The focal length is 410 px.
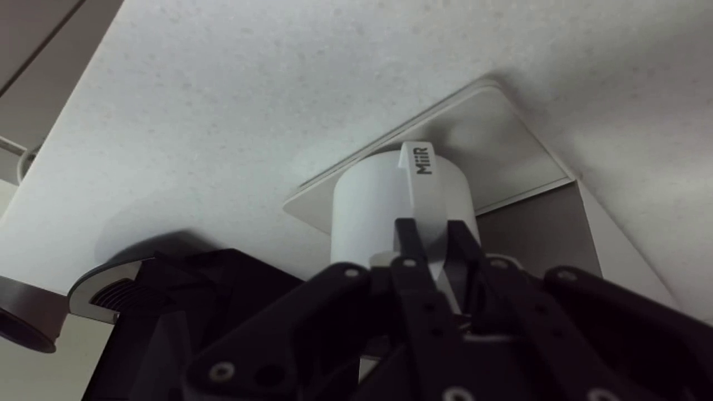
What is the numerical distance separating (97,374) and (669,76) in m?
0.605

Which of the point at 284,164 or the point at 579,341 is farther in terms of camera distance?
the point at 284,164

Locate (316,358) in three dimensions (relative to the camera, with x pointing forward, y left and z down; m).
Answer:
(0.105, 0.011, 0.040)

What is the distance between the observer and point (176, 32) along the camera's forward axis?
0.727 ft

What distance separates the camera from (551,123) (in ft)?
0.812

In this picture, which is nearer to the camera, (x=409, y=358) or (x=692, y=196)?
(x=409, y=358)

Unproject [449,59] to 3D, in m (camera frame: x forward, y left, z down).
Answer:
(0.218, -0.048, -0.076)

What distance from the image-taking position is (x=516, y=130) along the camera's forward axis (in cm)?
22.5

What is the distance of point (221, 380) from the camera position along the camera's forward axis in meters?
0.080

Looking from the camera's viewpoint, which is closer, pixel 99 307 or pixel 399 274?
pixel 399 274

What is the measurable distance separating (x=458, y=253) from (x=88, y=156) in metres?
0.310

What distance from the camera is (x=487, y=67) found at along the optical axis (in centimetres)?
22.0

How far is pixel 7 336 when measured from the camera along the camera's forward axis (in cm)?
74.8

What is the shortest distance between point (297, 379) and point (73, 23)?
96.8 cm

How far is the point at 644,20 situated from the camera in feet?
0.627

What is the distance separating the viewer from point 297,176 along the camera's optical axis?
31.6 centimetres

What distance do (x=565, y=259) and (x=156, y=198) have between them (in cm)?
32.7

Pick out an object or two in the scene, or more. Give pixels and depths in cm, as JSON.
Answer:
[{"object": "tray", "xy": [496, 145], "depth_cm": 23.6}]
